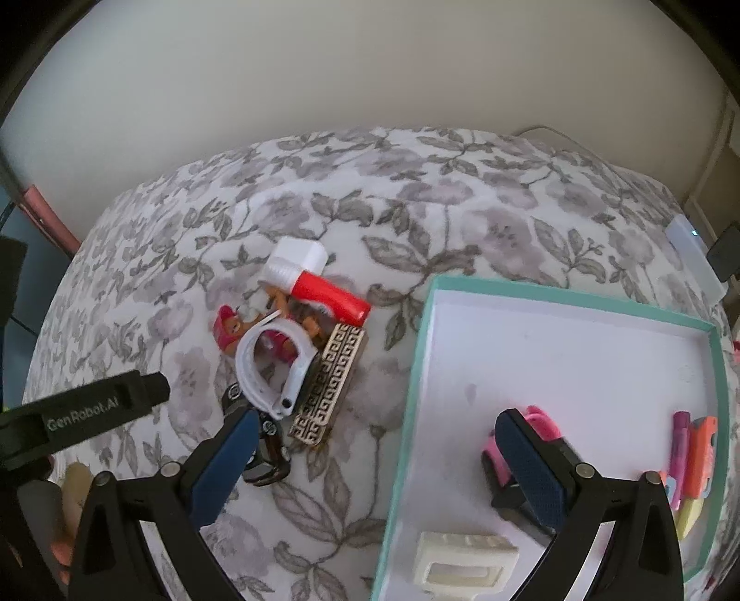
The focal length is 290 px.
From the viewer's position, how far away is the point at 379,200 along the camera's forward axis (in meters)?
0.24

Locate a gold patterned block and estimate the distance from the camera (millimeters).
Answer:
[328,388], 170 millimeters

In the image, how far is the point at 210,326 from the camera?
0.22 meters

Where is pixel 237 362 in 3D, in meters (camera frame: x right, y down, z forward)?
(-0.082, 0.022, 0.157)

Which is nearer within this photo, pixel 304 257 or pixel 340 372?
pixel 340 372

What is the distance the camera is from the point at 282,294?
188 millimetres

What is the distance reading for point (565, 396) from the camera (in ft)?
0.50

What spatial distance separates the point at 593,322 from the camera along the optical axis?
168 millimetres

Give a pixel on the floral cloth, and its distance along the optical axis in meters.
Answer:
(416,208), 0.234 meters

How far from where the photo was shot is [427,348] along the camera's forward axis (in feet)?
0.59

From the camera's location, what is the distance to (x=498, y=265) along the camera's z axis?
0.674 feet

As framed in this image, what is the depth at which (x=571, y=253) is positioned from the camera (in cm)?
20.1

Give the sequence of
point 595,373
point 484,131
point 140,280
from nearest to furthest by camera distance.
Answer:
point 595,373 → point 140,280 → point 484,131

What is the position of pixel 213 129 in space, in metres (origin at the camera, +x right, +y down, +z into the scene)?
(-0.299, -0.365, 0.372)

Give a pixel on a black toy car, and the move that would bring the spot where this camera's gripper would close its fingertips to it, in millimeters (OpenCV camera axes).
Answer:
(265, 457), offset (-65, 40, 16)

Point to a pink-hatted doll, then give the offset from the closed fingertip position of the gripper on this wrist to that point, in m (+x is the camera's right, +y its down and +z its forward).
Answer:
(231,325), offset (-0.101, -0.037, 0.051)

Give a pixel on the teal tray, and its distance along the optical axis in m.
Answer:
(578,295), 0.154 m

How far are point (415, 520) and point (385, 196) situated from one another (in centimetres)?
26.7

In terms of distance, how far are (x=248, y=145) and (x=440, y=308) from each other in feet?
1.43

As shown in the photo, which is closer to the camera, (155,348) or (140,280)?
(155,348)

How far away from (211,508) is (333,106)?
18.60 inches

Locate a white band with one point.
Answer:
(272, 365)

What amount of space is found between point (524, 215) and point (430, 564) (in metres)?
0.27
